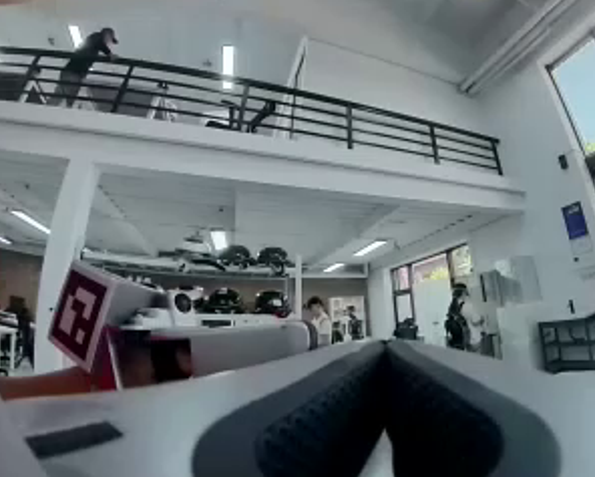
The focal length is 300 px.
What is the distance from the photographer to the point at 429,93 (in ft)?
12.296

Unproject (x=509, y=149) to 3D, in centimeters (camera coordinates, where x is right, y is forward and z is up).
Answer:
(301.8, 348.9, 122.1)

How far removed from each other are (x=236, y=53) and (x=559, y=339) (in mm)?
6404

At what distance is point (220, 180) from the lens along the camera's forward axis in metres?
2.716

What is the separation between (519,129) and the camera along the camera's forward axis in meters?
3.280

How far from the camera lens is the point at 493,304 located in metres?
3.454

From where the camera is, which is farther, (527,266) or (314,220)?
(314,220)

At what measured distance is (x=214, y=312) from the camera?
2.532 meters

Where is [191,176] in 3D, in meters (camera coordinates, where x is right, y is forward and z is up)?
(-0.918, 2.628, 0.506)

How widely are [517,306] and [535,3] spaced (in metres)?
4.167

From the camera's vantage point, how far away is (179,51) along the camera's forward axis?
4.923 meters

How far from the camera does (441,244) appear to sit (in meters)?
5.129

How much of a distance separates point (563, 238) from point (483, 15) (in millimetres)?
3764

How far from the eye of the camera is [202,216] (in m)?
4.386

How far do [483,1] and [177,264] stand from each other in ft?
17.419

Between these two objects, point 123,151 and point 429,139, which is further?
point 429,139

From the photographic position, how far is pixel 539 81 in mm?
2835

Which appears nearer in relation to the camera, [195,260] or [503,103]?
[195,260]

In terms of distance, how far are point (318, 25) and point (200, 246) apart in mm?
3480

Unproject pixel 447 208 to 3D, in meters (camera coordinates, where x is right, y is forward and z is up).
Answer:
(1.726, 3.213, 0.317)

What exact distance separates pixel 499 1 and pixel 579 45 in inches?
60.64
